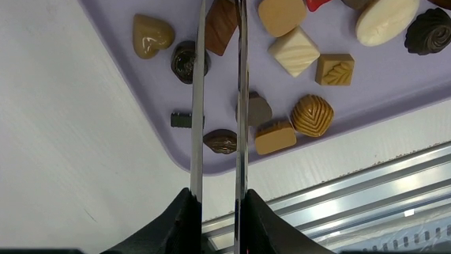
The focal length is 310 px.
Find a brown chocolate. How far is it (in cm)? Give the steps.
Pixel: (221, 20)
Edges: (207, 49), (231, 0)
Apparent span = √((231 - 207)² + (49 - 0)²) = 55 px
Real span ≈ 3.3 cm
Distance = focal length · real span / apparent span = 310 · 3.3 / 55 = 18.6 cm
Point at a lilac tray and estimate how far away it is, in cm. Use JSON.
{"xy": [395, 82], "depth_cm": 23.4}
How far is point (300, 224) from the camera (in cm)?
31.8
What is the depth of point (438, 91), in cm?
23.6
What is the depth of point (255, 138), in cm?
24.1
